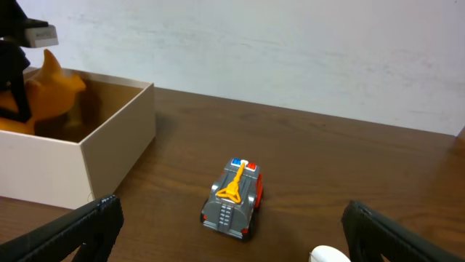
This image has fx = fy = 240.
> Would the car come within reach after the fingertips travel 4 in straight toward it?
no
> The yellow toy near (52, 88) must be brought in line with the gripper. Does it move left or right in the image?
right
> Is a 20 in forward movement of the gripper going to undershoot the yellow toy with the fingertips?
no
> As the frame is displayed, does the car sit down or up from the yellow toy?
down
